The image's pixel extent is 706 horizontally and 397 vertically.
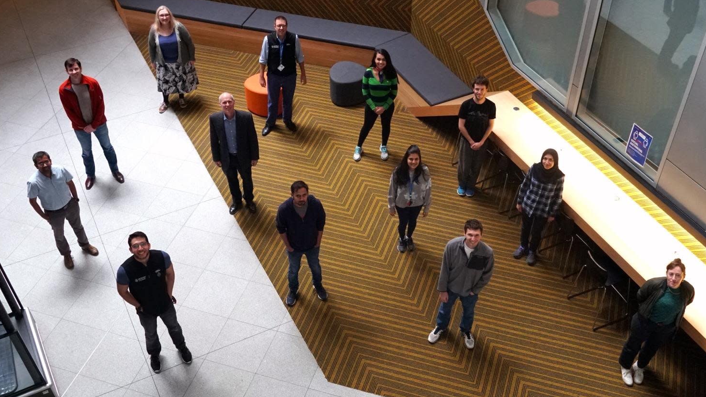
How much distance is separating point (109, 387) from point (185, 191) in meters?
2.59

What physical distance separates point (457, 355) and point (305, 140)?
142 inches

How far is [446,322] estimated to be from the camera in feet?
18.9

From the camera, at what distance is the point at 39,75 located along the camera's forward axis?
9.38 meters

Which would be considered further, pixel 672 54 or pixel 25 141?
pixel 25 141

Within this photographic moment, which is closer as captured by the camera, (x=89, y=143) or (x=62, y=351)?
(x=62, y=351)

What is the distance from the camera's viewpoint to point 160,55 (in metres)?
8.24

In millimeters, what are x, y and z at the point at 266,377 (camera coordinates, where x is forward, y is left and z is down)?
(5633, 760, 1580)

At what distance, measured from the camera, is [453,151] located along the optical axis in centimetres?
805

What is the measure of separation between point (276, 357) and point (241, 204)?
6.86 ft

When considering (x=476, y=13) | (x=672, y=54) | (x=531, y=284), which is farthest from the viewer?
(x=476, y=13)

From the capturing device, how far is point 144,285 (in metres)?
4.86

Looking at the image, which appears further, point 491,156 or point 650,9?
point 491,156

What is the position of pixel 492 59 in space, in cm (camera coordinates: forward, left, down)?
(782, -171, -170)

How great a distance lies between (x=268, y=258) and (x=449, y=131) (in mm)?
3106

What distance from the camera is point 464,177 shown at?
7301mm

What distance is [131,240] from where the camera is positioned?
4.64 m

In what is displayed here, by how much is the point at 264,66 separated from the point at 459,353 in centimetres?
418

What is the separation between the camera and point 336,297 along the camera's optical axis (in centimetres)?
632

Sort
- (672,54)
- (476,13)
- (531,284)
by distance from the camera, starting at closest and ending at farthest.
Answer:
(672,54) → (531,284) → (476,13)

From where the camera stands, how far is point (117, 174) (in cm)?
755

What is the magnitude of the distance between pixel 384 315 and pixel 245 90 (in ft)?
13.7

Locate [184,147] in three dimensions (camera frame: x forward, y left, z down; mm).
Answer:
(8088, 2125, -639)
